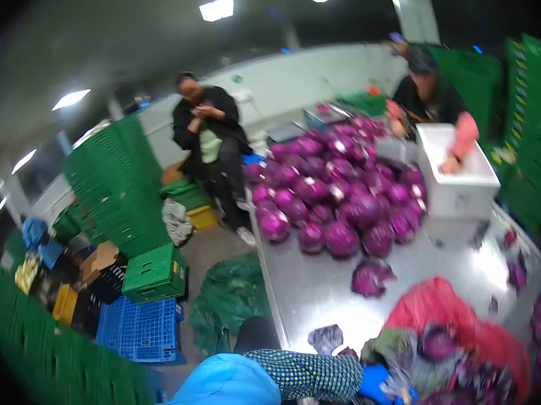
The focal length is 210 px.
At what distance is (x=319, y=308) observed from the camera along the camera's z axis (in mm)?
582

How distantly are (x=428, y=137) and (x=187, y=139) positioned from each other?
5.327 ft

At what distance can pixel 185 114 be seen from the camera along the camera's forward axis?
1.360 metres

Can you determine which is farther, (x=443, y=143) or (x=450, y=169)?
(x=443, y=143)

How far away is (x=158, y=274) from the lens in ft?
4.770

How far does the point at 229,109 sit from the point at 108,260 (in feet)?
5.915

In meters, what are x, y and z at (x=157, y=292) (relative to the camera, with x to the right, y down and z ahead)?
(-0.975, 0.777, 1.471)

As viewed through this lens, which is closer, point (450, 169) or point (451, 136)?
point (450, 169)

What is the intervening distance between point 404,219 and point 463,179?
34.8cm

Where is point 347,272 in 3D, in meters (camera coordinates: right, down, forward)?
(0.260, 0.241, 0.642)

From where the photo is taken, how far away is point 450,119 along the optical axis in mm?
743

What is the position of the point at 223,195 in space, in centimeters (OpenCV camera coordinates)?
(-42.4, -6.6, 184.9)

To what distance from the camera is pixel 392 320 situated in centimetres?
44.9

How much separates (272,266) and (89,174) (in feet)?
5.066

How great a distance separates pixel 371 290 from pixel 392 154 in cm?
61.1

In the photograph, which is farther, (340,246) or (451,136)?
(451,136)

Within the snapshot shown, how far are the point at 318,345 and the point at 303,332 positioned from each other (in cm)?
7.0

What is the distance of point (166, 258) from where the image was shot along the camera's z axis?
5.337 feet

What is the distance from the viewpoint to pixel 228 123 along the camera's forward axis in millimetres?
1502

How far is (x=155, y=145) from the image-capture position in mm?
4867

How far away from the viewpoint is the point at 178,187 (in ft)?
6.822
